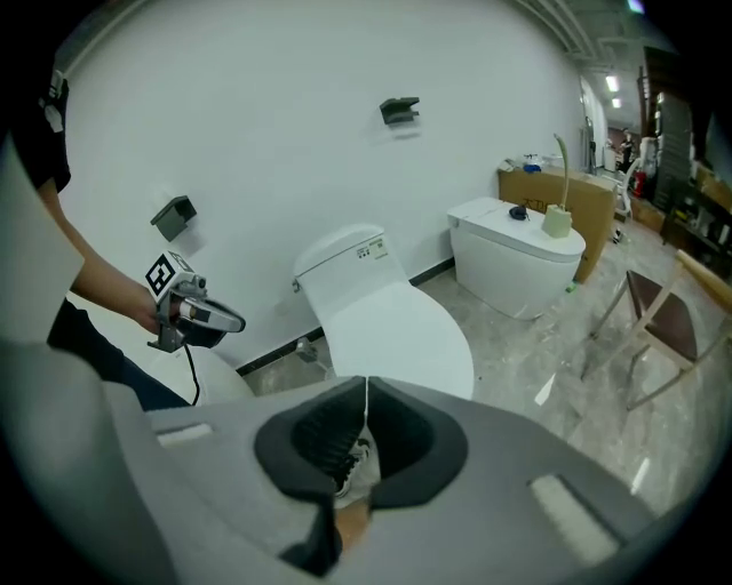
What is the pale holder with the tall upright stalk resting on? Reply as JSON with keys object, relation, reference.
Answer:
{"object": "pale holder with tall stalk", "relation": "on", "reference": "lid of the right-hand toilet"}
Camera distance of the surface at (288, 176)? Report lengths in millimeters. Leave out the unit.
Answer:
644
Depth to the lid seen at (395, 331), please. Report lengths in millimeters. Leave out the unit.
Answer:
478
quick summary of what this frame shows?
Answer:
A wrist or gripper camera view of a room with white toilets along a white wall, a person at left holding a gripper-like device with a black-and-white marker, and a chair at right.
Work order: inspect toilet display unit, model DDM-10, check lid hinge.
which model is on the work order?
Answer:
The work order lists model DDM-10.
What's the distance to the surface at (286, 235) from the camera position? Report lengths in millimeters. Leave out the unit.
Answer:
775
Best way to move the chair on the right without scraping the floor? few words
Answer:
Lift it by the wooden frame, don't drag.
